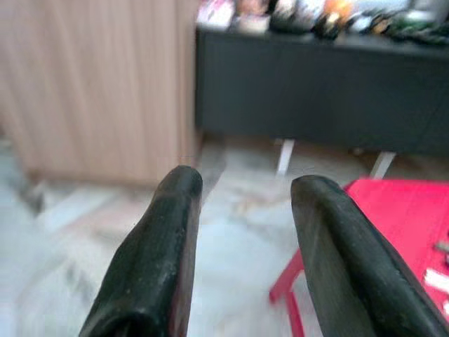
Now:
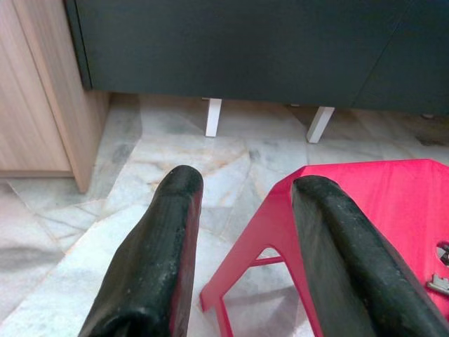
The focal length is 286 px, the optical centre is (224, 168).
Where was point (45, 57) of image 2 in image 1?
[184, 107]
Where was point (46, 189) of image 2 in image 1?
hidden
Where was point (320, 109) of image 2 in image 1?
[381, 154]
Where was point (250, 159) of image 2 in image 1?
hidden
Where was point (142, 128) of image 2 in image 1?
[226, 162]
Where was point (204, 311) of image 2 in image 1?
[273, 305]
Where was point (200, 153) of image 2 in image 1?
[272, 184]
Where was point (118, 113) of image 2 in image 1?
[208, 149]
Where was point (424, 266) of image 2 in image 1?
[440, 242]
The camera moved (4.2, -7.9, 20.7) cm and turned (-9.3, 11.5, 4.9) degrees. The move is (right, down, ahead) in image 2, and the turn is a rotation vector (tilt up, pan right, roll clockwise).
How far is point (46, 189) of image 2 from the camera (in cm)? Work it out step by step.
Same point in image 1: hidden, so can't triangulate
Estimated depth ≈ 77.6 cm
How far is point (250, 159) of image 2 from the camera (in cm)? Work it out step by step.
Same point in image 1: hidden, so can't triangulate
Estimated depth ≈ 99.2 cm
